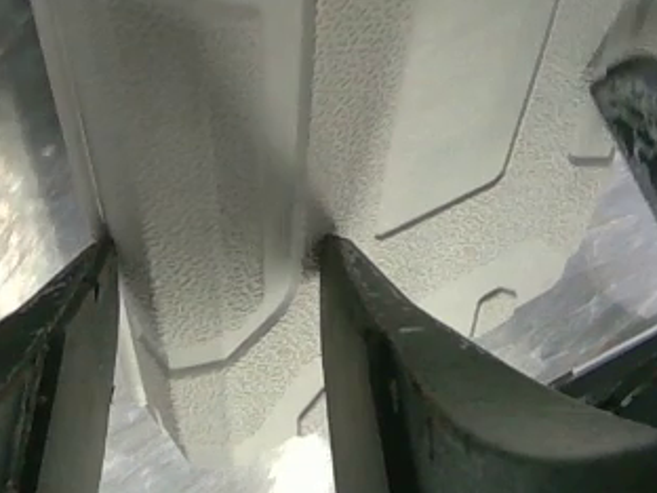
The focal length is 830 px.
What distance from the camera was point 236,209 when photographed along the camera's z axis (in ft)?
0.42

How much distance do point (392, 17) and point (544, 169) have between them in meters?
0.07

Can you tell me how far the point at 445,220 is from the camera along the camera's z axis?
167 millimetres

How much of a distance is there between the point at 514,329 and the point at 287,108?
0.958ft

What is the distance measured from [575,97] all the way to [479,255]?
4.1 cm

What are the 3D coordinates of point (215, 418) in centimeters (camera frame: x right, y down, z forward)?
(-2.3, 3.4, 17.0)

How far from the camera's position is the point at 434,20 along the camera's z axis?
0.12m

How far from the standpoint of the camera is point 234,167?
12.0 cm

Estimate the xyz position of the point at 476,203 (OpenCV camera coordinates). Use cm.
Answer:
(2.9, -0.9, 17.0)

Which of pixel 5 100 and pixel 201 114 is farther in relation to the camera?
pixel 5 100

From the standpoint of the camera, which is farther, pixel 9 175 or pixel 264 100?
pixel 9 175

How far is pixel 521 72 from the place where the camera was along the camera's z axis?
0.477ft

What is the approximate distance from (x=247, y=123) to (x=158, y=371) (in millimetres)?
61

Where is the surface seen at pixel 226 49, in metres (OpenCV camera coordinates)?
(-0.013, -0.025, 0.102)

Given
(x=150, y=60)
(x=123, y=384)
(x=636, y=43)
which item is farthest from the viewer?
(x=123, y=384)

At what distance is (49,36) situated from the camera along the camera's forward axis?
0.12m

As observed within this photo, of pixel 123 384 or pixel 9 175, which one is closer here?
pixel 9 175

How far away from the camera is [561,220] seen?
0.20m

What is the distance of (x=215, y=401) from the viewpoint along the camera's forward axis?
0.17 m

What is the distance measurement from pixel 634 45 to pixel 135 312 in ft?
0.35

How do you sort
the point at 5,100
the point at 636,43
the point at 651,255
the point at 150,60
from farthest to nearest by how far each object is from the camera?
the point at 651,255 > the point at 636,43 > the point at 5,100 > the point at 150,60

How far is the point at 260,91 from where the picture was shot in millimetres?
111
